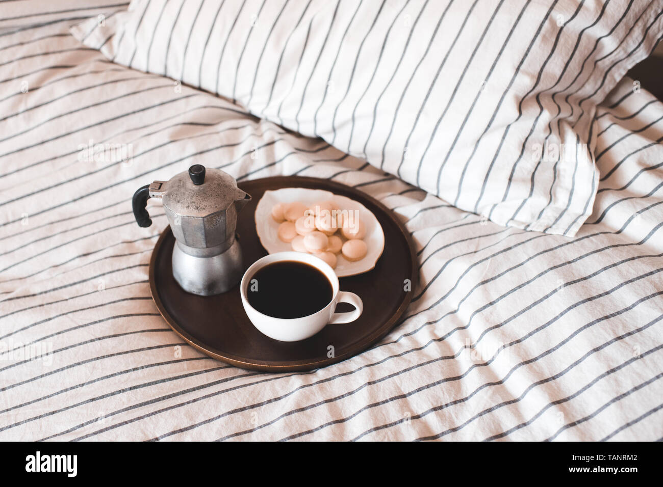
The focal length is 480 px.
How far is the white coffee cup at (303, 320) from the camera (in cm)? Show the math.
Endpoints: (241, 299), (361, 299)
Physical span ≈ 13.7 cm
Span in the image = 361 - 241 = 120 px
Distance from the camera = focal length * physical span / span in the image = 480 * 13.7 / 120 = 54.8 cm
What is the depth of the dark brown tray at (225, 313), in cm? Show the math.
Endpoints: (149, 273), (419, 273)
Physical span ≈ 33.5 cm
Span in the image = 419 - 149 = 270 px
Distance from the camera = focal length * physical span / span in the image = 480 * 33.5 / 270 = 59.6 cm
